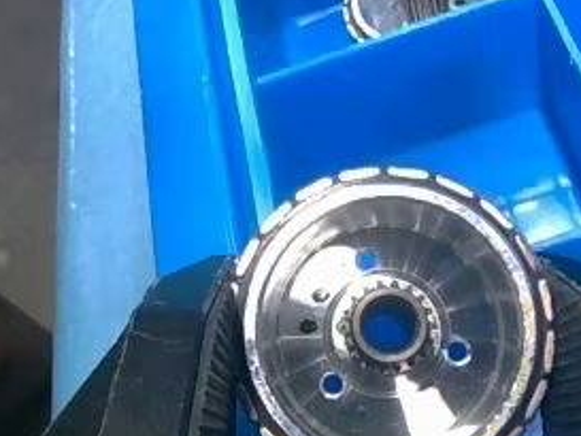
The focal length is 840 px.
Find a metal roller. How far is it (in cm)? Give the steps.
Pixel: (392, 294)
Edges: (246, 341), (552, 322)
Apparent size = sqrt((552 - 246)^2 + (341 - 322)^2) = 307 px
Actual size: about 3.3 cm
Distance from the camera = focal length * actual size / apparent size = 840 * 3.3 / 307 = 9.0 cm
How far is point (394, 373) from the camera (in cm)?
9.4
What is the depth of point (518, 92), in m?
0.16
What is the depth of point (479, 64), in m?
0.16
